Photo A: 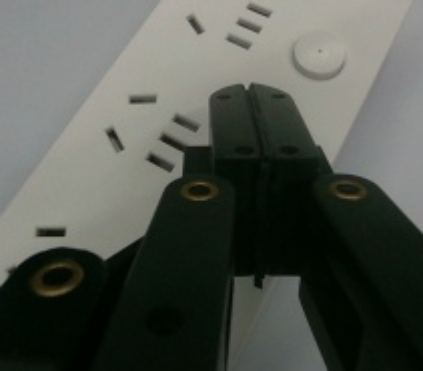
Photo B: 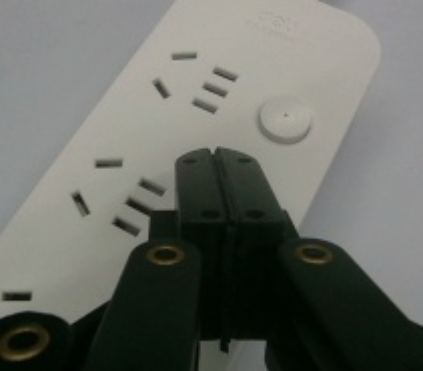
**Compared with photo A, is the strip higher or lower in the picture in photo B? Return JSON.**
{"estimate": "lower"}

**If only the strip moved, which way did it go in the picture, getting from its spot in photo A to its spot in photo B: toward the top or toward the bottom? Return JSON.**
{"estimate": "toward the bottom"}

